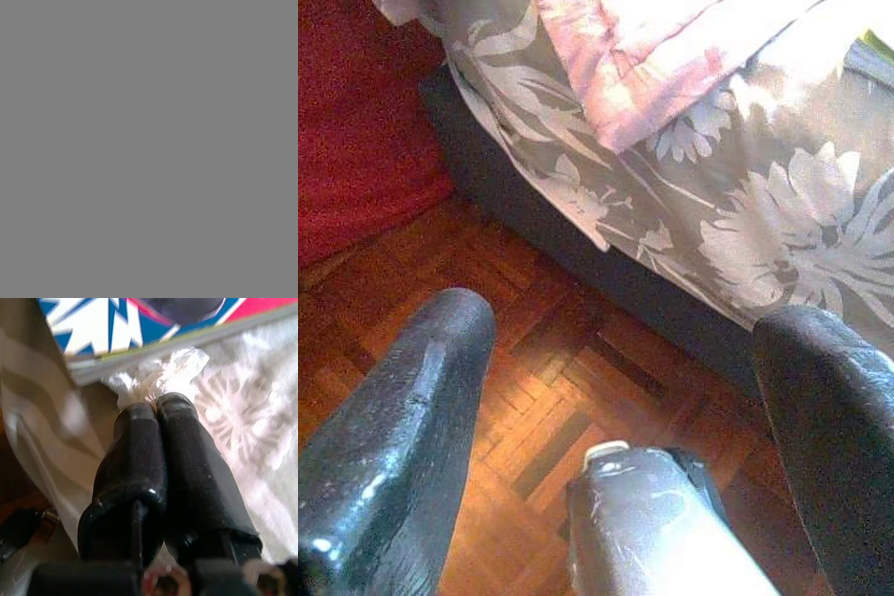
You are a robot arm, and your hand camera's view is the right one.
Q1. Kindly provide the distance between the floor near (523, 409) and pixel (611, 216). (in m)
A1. 0.29 m.

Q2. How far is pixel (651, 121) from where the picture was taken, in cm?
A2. 36 cm.

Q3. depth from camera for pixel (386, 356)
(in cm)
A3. 7 cm.

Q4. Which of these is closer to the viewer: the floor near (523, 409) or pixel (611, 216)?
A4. Pixel (611, 216).

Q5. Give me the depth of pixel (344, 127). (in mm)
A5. 637 mm.

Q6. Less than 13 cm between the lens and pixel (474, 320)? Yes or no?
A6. Yes.

